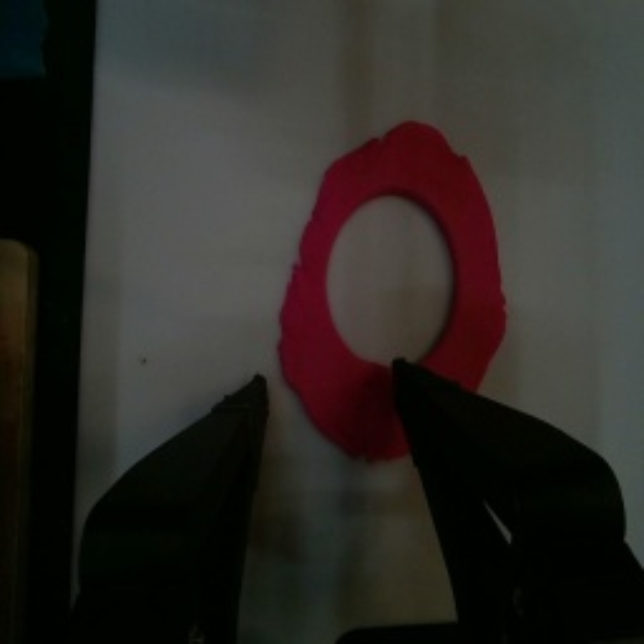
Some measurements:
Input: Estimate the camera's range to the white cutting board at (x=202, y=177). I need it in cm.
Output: 14.5 centimeters
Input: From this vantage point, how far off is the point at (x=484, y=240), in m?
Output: 0.155 meters
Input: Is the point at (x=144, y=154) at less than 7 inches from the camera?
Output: yes
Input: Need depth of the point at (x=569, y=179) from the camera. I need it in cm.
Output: 16.5 centimeters
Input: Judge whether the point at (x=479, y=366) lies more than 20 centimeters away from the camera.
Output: no
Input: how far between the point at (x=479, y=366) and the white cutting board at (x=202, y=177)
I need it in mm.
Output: 118 millimeters
